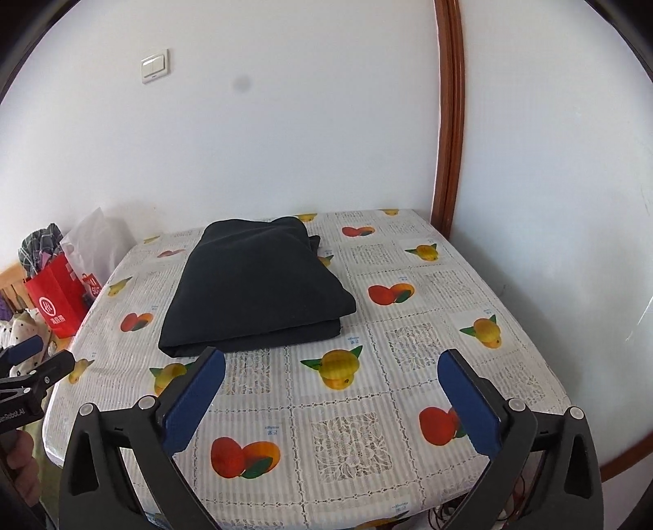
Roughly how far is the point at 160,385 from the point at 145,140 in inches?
25.04

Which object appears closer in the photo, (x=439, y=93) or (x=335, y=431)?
(x=335, y=431)

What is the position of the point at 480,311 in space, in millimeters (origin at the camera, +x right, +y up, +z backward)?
(275, -64, -401)

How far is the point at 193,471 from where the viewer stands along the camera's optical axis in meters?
0.201

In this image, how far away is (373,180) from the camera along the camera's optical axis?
2.290 feet

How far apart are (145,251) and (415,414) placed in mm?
771

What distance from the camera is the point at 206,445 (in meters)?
0.232

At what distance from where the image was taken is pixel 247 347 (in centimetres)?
34.5

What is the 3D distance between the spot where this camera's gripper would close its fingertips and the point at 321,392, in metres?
0.205

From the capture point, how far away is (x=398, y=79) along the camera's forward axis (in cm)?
50.5

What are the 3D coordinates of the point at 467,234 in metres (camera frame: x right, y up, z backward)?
(0.415, 0.130, -0.678)

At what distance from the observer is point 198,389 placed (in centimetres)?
7.9

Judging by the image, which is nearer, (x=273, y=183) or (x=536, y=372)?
(x=536, y=372)

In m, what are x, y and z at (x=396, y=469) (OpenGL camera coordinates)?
(0.073, -0.216, -0.214)

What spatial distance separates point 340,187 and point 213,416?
643 mm

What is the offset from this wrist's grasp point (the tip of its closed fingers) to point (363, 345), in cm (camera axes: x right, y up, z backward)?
(4.6, -6.5, -23.0)

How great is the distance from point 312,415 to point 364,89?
71.5cm

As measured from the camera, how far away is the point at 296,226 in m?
0.517

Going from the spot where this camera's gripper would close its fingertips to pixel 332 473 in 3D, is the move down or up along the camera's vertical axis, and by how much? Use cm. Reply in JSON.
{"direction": "down", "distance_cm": 17.9}

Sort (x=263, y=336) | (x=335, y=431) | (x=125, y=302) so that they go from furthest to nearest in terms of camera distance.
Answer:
(x=125, y=302), (x=263, y=336), (x=335, y=431)

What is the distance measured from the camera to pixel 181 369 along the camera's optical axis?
316 mm

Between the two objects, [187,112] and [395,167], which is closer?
[187,112]

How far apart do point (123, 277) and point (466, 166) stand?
100.9 centimetres

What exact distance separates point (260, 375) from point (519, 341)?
428 millimetres

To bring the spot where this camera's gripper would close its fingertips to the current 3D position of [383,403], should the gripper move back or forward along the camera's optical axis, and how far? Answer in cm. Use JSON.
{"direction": "forward", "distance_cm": 15.6}

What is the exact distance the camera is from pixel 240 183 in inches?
24.91

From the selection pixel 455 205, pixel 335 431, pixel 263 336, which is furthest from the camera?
pixel 455 205
